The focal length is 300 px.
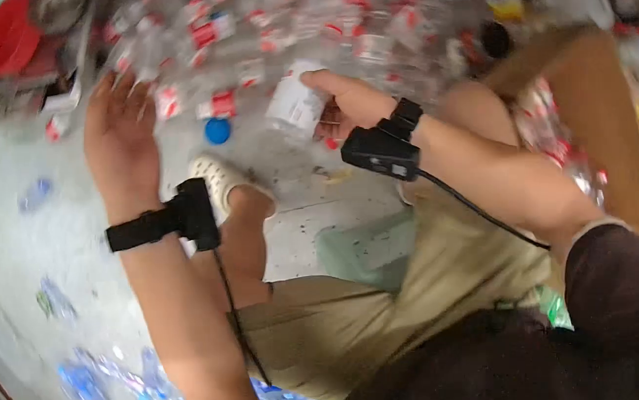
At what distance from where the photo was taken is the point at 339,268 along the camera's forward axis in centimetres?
82.3

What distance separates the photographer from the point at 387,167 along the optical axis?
25.9cm

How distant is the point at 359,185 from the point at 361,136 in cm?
51.0

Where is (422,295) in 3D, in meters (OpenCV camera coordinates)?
(0.133, 0.127, 0.370)

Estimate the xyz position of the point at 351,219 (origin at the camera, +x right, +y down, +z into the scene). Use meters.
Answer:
(0.085, 0.050, 0.794)

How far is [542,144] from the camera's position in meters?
0.604

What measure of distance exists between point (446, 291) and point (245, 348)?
0.257m

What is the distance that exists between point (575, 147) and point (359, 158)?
2.458ft

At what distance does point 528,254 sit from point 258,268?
0.416m

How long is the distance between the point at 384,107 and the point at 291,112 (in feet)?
0.329

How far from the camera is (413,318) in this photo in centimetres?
36.5

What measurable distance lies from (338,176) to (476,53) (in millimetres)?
467

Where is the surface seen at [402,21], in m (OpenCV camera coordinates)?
(0.164, -0.371, 0.532)

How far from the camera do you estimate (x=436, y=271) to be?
0.367m

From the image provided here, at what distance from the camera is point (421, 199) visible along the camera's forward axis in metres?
0.396

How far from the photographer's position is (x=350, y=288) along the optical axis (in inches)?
18.43

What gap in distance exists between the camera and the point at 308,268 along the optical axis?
809 mm

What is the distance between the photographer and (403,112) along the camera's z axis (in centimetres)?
28.4
